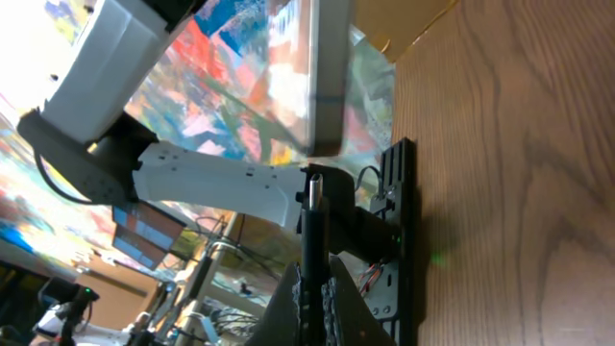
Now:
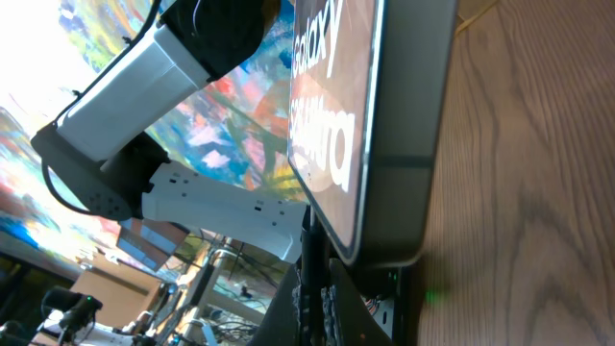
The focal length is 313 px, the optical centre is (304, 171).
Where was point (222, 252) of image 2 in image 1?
[220, 244]
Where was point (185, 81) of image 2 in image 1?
moved
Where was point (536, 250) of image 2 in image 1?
[546, 194]
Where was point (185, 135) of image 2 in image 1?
[179, 125]
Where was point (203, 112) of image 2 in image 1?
[196, 100]
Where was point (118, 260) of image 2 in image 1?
[115, 262]
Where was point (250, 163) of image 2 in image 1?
[246, 152]
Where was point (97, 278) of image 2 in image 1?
[94, 281]
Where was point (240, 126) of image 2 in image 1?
[235, 113]
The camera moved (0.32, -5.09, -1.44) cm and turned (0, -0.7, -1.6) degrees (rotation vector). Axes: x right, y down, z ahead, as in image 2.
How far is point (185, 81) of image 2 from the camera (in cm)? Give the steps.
In image 1: it moved, so can't triangulate
Estimated depth: about 23.8 cm
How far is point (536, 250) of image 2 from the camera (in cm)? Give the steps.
In image 1: (546, 194)
Lens distortion: small
Corrected for the turn = (546, 194) rotated by (0, 0.7, 1.6) degrees = (551, 201)
Parallax in y = 201 - 250 = -49 px
Pixels from centre = 201 - 171 = 30 px
Depth = (focal length * move down - pixels from centre * move ahead) / parallax = (313 * (-5.09) - 30 * (-1.44)) / (-49) = (-1593.17 - (-43.2)) / (-49) = -1549.97 / (-49) = 31.6 cm
